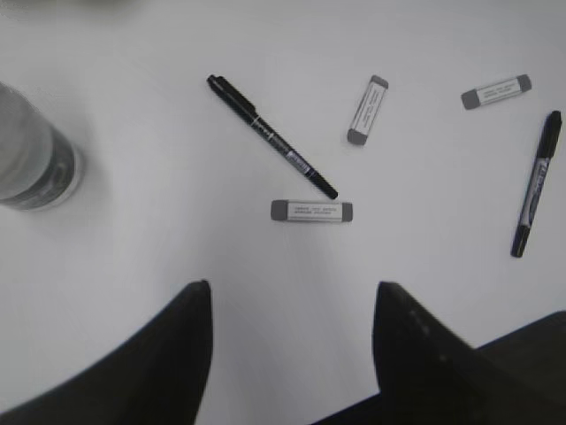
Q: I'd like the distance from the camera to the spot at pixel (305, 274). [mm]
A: Roughly 347 millimetres.
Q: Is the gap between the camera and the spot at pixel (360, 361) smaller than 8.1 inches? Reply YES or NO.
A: NO.
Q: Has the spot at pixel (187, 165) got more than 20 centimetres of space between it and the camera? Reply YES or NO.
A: YES.
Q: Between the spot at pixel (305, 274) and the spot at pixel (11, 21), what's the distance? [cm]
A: Roughly 28.9 centimetres.
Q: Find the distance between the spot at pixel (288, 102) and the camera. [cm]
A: Roughly 35.9 centimetres.
